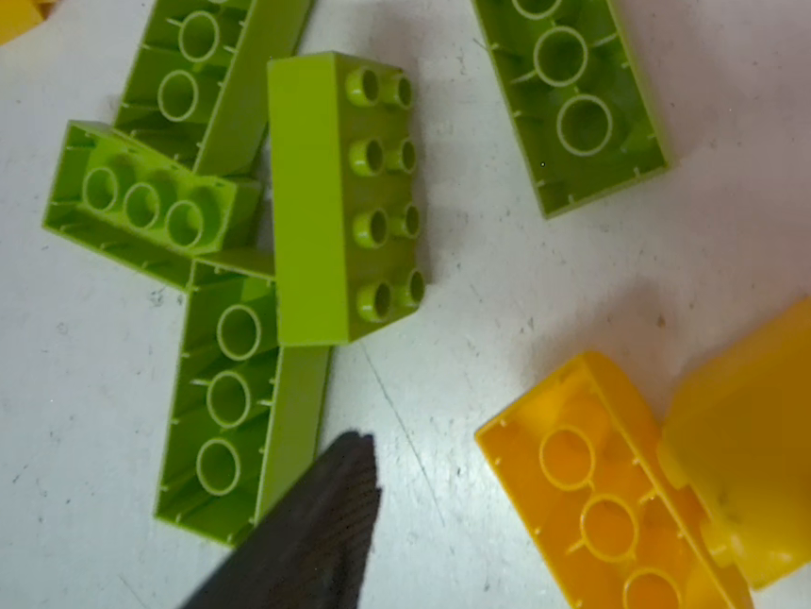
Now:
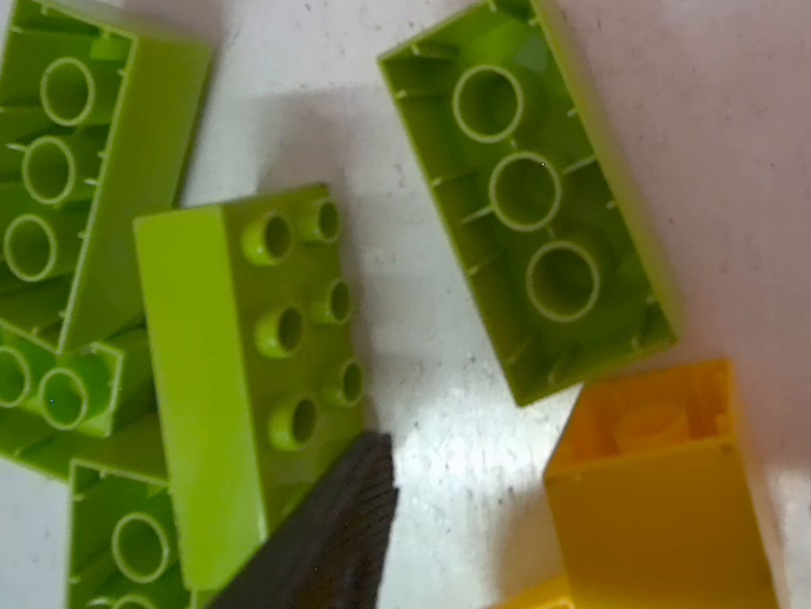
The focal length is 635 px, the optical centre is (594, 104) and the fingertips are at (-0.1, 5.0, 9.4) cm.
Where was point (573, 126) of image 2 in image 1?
[601, 7]
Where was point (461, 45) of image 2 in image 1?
out of view
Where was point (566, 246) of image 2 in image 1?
[588, 99]
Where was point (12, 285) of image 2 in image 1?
[159, 127]
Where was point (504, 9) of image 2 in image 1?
out of view
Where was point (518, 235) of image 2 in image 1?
[553, 90]
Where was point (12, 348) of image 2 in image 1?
[148, 184]
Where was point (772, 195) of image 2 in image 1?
[754, 88]
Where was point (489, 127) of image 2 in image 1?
[537, 8]
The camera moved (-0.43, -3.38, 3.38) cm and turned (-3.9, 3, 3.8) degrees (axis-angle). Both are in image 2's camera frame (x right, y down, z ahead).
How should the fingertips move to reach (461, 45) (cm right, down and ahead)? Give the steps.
In image 1: out of view, so can't triangulate
Depth by eye ≈ 11.7 cm
Right of the camera = (x - centre x) * depth / focal length = (461 - 594) * 11.7 / 635 = -2.5 cm
Down from the camera = (y - centre y) * depth / focal length = (45 - 104) * 11.7 / 635 = -1.1 cm
Offset = (right, down, depth) - fingertips = (-2.5, -1.1, 11.7) - (-0.1, 5.0, 9.4) = (-2.4, -6.1, 2.3) cm
Is that point where the fingertips would close? no
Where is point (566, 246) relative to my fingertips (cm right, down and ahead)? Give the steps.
In image 1: (588, 99)
Lens distortion: small
Without the rotation = (588, 99) rotated by (3.9, -3, -3.8) degrees = (553, 57)
Parallax in y = 57 - 246 = -189 px
Pixels from centre = 57 - 104 = -47 px
Depth = (focal length * move down - pixels from centre * move ahead) / parallax = (635 * (-3.38) - (-47) * 3.38) / (-189) = (-2146.3 - (-158.86)) / (-189) = -1987.44 / (-189) = 10.5 cm
Right of the camera ≈ -0.5 cm
Down from the camera ≈ 2.2 cm
Offset = (right, down, depth) - fingertips = (-0.5, 2.2, 10.5) - (-0.1, 5.0, 9.4) = (-0.4, -2.8, 1.1) cm
Is that point where the fingertips would close? no
